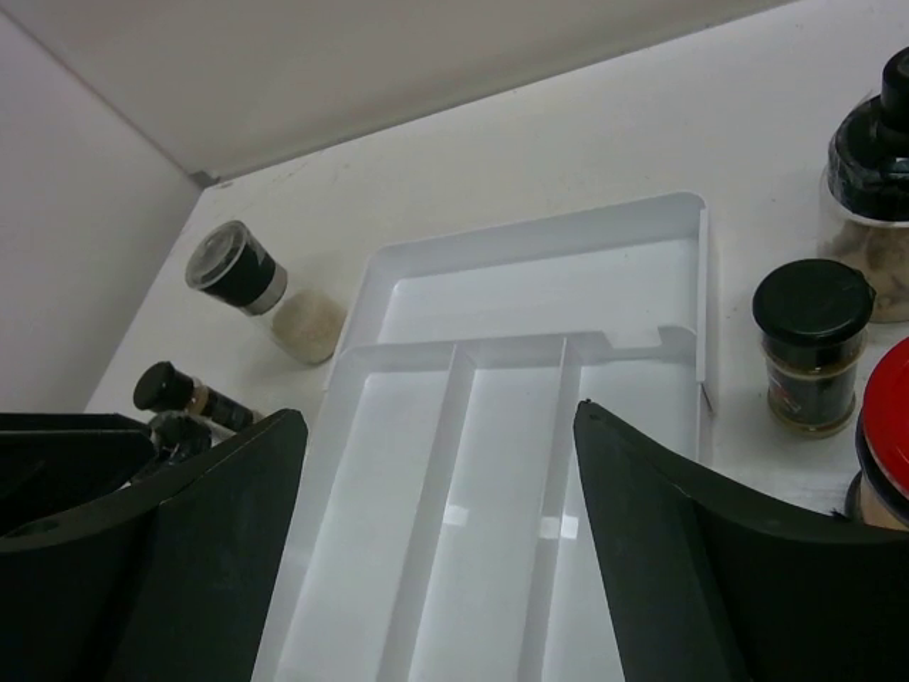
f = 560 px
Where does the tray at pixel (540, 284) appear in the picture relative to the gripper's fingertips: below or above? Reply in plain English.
In the picture, the tray at pixel (540, 284) is above the gripper's fingertips.

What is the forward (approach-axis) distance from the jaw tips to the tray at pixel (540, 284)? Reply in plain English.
About 8.9 inches, forward only.

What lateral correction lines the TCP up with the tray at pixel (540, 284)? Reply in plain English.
2.7 inches to the right or so.

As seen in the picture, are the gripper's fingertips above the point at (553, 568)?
Yes.

